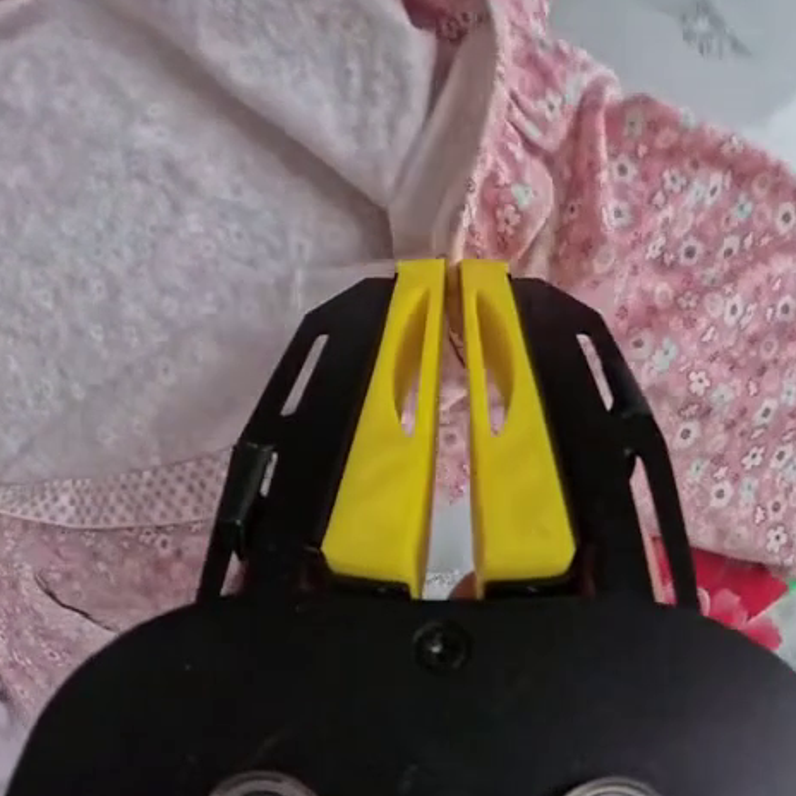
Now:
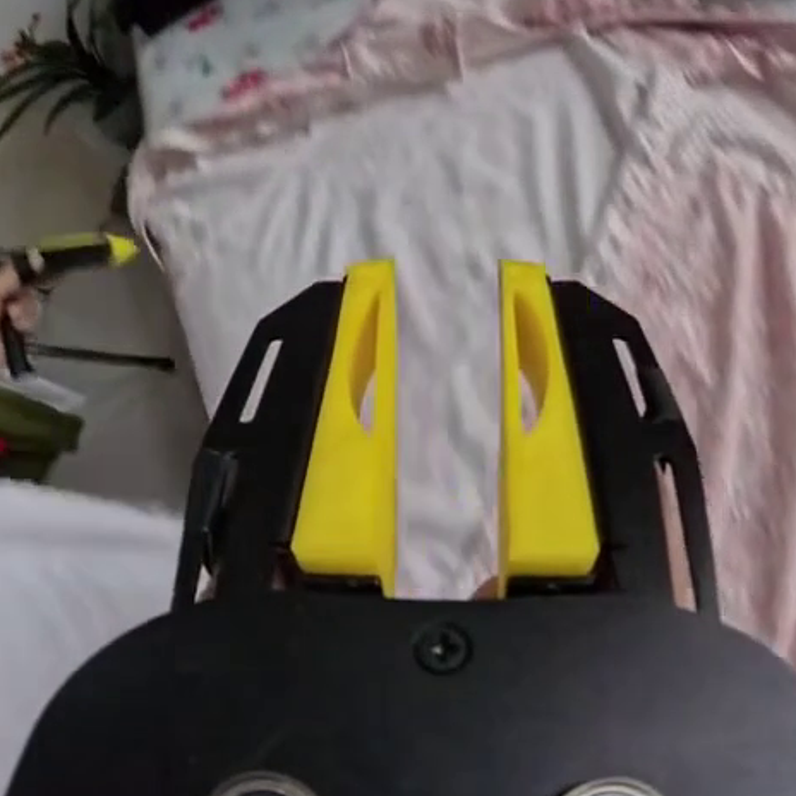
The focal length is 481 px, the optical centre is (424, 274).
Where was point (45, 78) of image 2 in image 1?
out of view
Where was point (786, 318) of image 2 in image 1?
hidden
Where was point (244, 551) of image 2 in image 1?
on the gripper
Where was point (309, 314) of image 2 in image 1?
on the gripper
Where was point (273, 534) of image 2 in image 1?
on the gripper
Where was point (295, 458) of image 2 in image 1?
on the gripper
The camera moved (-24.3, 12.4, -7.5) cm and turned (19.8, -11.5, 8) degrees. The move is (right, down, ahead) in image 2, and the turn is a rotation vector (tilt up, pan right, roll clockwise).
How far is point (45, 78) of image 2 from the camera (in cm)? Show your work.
Same point in image 1: out of view, so can't triangulate
Depth by eye ~ 102.6 cm
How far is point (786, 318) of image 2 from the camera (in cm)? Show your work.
Same point in image 1: hidden, so can't triangulate
Depth by eye ~ 25.4 cm
